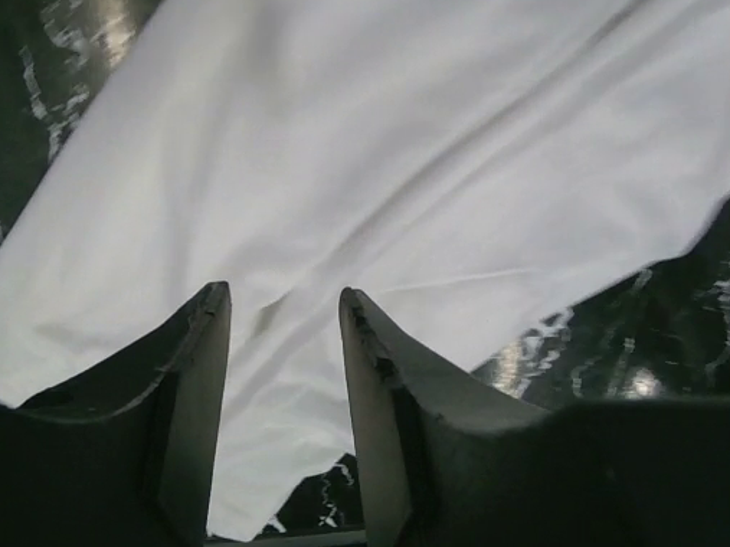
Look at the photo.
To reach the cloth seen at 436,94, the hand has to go right.
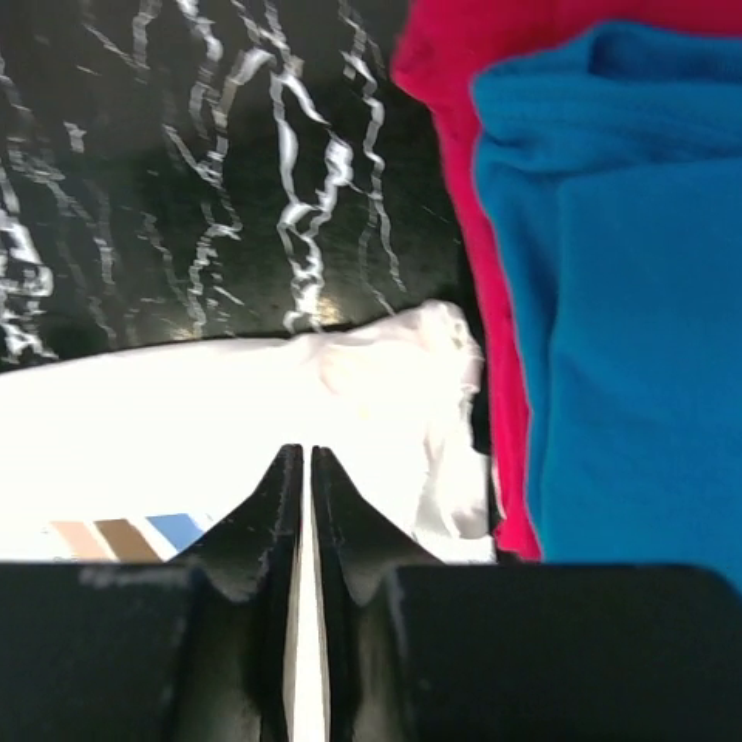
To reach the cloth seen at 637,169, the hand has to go right.
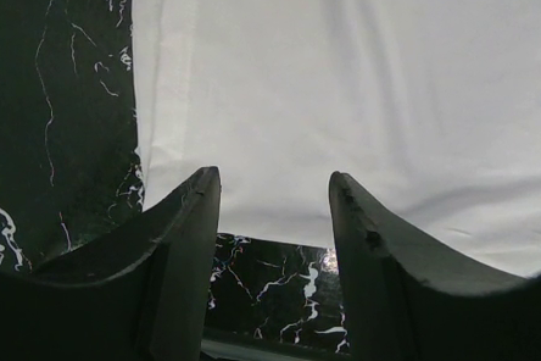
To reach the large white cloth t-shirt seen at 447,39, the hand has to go right.
